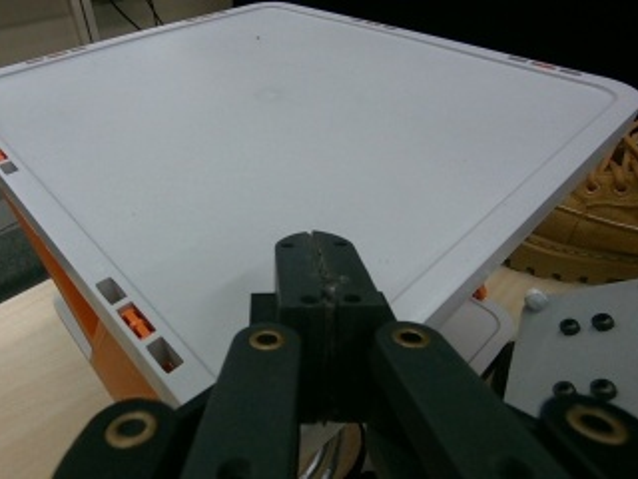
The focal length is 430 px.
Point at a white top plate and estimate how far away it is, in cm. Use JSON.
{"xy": [274, 140], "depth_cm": 17.6}
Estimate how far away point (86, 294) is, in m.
0.119
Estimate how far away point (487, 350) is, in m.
0.287
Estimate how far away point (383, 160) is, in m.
0.163
